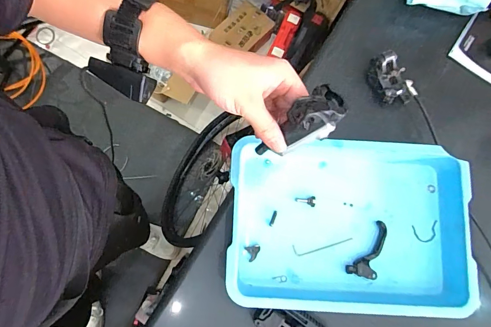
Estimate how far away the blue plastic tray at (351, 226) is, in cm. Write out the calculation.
Edge pixels: (226, 262), (476, 263)
True span ≈ 34.3 cm
Span in pixels = √((476 − 226)² + (263 − 262)²) = 250 px
Focal length ≈ 330 px
Depth = focal length × true span / span in pixels = 330 × 34.3 / 250 = 45.3 cm
